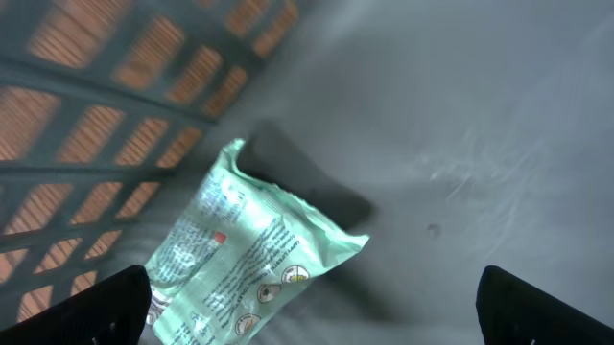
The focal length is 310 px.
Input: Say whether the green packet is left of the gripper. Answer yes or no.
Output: Yes.
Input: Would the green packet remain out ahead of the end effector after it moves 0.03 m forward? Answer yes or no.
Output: Yes.
